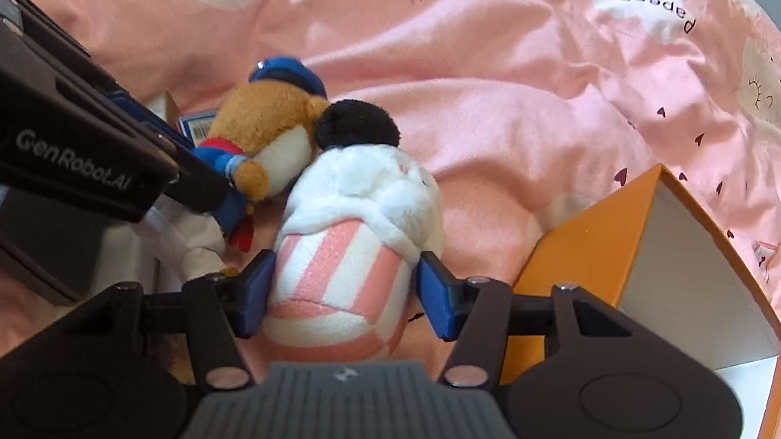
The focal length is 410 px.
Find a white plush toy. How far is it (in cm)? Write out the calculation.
Position in the image: (365, 210)
Edge pixels: (276, 243), (416, 264)
Size in the image = sqrt((416 - 276)**2 + (264 - 243)**2) = 142 px
Actual size ~ 4.9 cm
Distance = focal length * actual size / size in the image = 410 * 4.9 / 142 = 14.1 cm
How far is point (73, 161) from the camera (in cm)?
6.6
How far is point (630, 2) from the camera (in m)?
0.367
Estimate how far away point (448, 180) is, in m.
0.245
